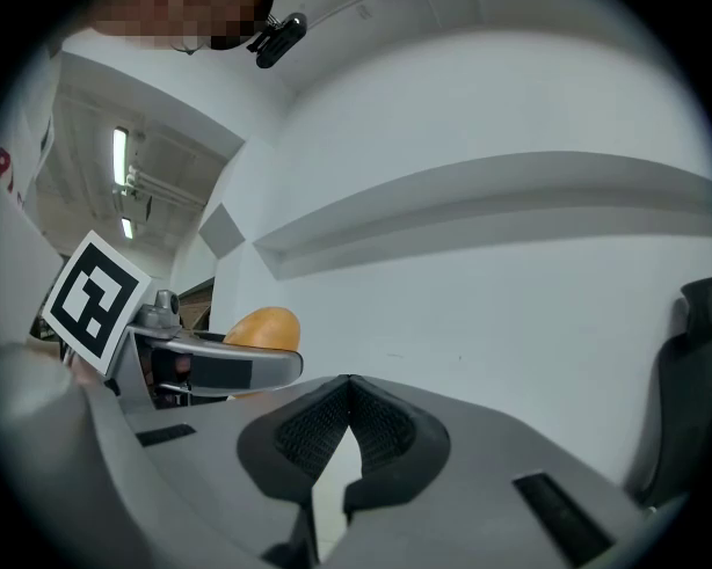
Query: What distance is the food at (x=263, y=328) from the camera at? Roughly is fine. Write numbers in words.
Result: Thirteen centimetres.
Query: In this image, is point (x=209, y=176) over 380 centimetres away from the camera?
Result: No.
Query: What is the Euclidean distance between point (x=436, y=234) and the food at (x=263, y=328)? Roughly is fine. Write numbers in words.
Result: Forty-eight centimetres.
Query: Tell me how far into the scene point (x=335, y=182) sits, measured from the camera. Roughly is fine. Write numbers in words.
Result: Forty-nine centimetres.
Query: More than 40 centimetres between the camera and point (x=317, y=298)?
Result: Yes.
